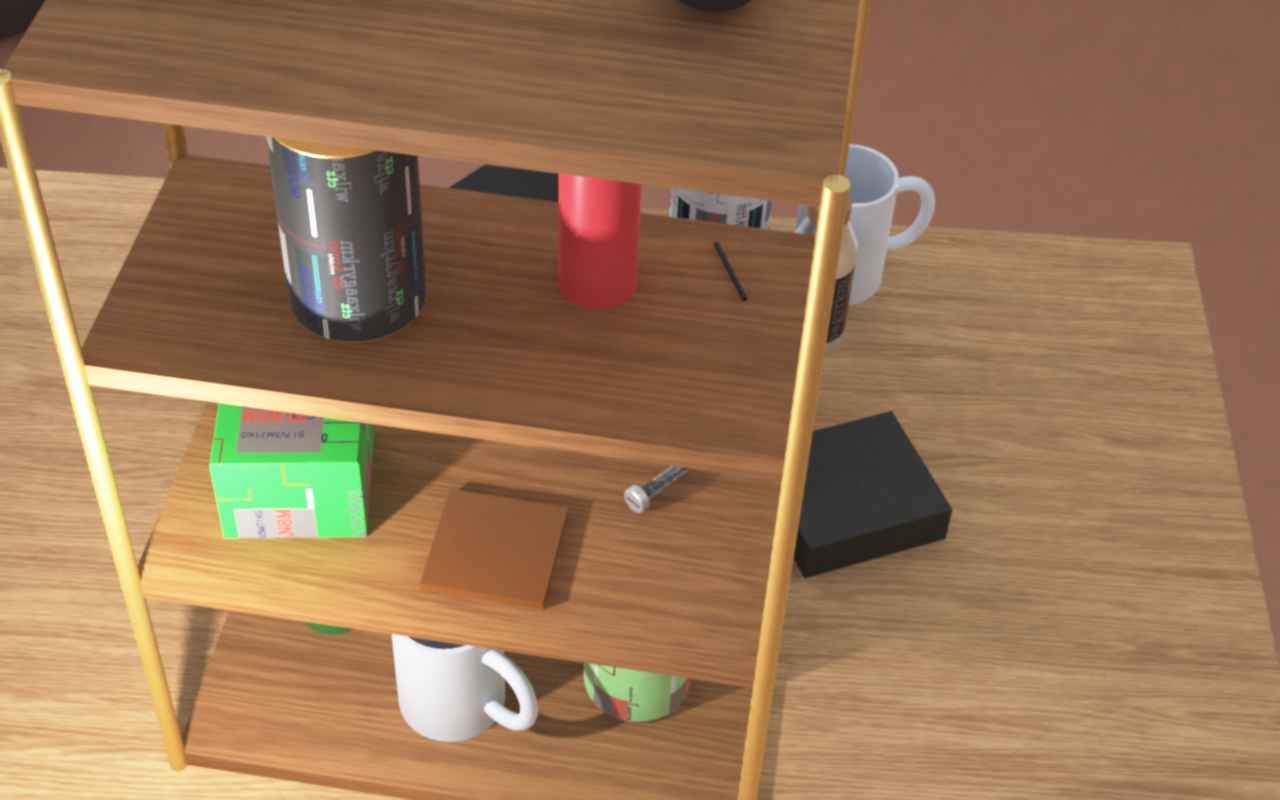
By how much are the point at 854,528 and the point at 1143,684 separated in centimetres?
20.7

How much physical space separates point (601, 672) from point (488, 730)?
0.081m

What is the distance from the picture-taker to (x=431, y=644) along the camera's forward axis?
1173 millimetres

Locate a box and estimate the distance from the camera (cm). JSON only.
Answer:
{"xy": [290, 474], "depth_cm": 99.7}

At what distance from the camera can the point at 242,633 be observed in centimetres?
119.5

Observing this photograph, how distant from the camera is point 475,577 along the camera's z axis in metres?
1.015

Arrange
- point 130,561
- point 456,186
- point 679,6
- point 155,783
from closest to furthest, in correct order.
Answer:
1. point 679,6
2. point 130,561
3. point 155,783
4. point 456,186

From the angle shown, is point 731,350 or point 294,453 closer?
point 731,350

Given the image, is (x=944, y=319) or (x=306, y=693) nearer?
(x=306, y=693)

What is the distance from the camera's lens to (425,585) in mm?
1012

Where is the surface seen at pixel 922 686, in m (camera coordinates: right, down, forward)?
(0.178, 0.181, 1.201)

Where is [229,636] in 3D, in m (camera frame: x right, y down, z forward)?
(-0.257, 0.148, 1.193)

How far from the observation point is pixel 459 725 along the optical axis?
1.135 meters

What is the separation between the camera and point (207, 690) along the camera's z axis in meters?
1.165

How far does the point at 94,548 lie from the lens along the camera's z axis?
4.109 feet

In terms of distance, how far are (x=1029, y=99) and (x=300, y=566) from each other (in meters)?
1.860

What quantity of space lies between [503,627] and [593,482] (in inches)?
4.37

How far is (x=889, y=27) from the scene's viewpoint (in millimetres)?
2761
